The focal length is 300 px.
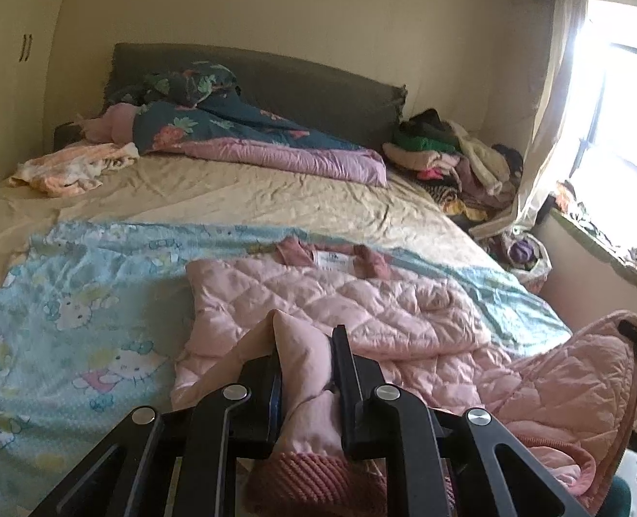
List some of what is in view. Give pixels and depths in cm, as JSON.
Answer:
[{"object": "padded jacket", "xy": [334, 295], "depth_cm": 43.5}, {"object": "dark floral quilt", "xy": [233, 125], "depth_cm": 123.5}, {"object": "bed", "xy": [223, 193], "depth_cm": 88.6}, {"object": "headboard", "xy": [262, 86], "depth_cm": 173.6}, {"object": "light-blue cartoon-cat sheet", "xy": [68, 305], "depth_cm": 34.3}]

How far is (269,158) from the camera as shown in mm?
1232

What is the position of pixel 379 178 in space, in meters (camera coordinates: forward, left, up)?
(1.415, -0.301, 0.396)

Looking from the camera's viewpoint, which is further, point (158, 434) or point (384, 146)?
point (384, 146)

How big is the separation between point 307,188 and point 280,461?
1.111m

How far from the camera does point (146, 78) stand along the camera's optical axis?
1183mm

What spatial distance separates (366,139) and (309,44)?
34.15 inches

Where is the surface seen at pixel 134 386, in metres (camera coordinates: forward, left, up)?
(0.277, 0.214, -0.150)

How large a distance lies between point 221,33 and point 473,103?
2.252 metres

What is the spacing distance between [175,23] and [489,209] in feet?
8.681

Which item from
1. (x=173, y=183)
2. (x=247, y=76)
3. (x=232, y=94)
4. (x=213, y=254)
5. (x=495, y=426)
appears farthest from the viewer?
(x=247, y=76)

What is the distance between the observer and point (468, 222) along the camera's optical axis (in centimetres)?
183.9

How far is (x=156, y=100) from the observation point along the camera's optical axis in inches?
47.12

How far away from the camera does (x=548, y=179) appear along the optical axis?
5.205 ft

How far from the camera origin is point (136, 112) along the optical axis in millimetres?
1115

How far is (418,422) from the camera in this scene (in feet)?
0.209

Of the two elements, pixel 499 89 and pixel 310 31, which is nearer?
pixel 310 31

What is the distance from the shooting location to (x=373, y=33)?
1.843 m
